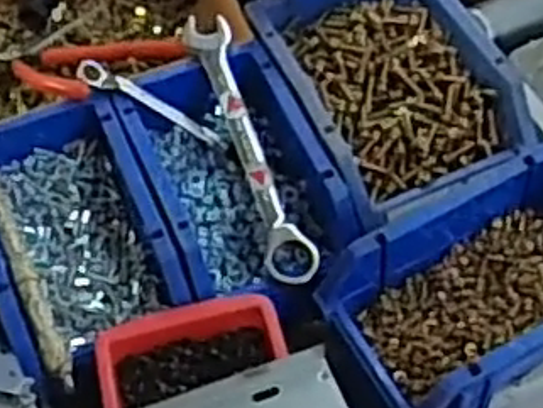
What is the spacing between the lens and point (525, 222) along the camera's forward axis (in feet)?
1.93

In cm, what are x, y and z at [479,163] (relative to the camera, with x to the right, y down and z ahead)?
(12.2, -2.3, 60.7)

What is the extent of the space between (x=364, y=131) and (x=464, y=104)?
64mm

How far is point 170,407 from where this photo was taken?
0.51m

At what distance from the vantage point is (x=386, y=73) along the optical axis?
640 mm

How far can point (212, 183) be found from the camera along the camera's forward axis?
63.1 centimetres

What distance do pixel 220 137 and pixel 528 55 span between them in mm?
272

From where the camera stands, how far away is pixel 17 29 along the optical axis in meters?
0.75

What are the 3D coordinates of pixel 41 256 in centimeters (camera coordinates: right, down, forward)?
(-13.6, 3.1, 60.7)

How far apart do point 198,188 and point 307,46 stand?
115mm

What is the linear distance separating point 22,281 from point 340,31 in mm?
253

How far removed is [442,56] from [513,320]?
0.596 feet

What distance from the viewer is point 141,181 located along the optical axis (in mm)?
592

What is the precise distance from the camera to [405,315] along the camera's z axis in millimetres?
568

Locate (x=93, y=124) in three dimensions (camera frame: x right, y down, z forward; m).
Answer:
(-0.109, -0.048, 0.637)

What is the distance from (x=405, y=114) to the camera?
24.61 inches

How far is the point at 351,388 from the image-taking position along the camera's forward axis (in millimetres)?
547

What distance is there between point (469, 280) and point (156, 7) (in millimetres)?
338
